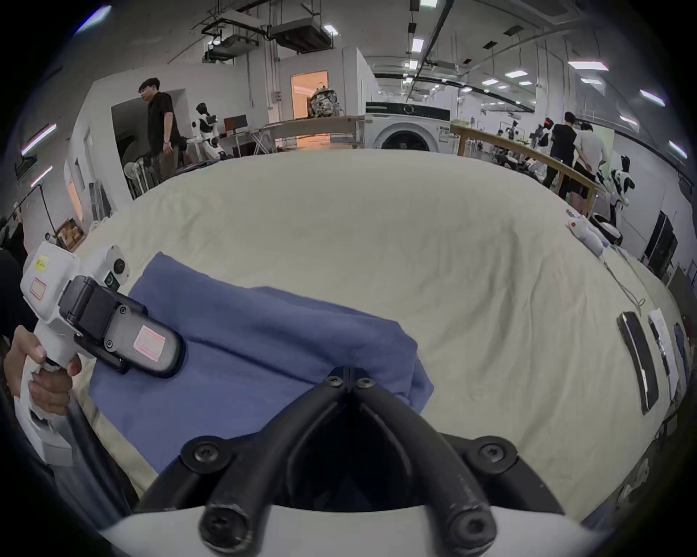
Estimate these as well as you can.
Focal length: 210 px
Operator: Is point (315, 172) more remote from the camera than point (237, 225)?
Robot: yep
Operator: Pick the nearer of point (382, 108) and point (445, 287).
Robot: point (445, 287)
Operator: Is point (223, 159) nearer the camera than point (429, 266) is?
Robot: nope
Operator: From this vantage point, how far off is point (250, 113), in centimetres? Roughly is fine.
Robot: 414cm
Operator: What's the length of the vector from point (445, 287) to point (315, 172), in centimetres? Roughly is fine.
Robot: 45cm
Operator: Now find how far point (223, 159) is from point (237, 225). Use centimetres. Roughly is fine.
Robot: 391cm
